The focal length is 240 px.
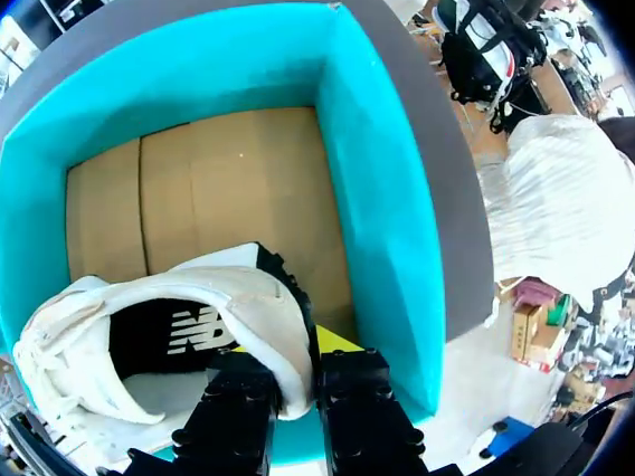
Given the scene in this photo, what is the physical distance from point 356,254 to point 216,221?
138 mm

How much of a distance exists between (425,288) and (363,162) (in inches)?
3.80

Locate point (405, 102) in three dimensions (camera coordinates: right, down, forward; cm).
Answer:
(12.6, -18.8, 27.5)

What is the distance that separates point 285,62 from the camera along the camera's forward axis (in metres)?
0.167

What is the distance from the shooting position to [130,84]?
0.123m

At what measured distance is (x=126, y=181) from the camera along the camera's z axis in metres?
0.199

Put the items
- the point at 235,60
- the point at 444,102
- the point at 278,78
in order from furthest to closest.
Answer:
the point at 444,102 > the point at 278,78 > the point at 235,60

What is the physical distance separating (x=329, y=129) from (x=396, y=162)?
11.5 centimetres

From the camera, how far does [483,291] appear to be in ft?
0.931

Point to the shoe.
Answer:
(223, 286)

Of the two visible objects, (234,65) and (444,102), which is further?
(444,102)

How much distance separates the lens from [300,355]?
85mm

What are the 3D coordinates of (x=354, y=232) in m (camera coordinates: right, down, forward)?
(0.033, -0.004, 0.207)

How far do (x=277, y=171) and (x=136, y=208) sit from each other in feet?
0.533

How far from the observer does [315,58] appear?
16.9 centimetres

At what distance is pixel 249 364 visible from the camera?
0.262 ft

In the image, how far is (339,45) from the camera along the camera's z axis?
13.9cm

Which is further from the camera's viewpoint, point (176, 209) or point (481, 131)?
point (481, 131)
